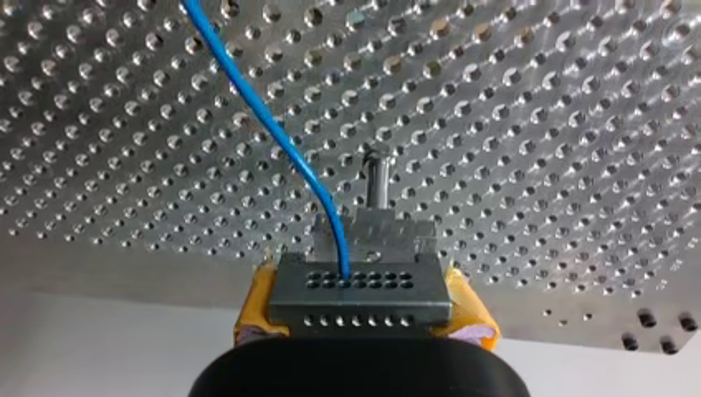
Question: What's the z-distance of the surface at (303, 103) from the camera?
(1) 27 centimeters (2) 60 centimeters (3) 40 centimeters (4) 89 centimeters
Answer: 1

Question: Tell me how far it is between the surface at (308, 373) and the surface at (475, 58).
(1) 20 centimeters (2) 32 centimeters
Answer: 1

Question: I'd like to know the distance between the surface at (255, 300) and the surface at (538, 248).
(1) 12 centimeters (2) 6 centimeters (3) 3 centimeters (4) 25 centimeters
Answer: 4

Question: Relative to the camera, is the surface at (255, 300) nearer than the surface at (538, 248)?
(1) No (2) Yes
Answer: 2

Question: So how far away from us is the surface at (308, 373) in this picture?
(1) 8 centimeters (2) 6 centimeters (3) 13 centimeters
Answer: 1

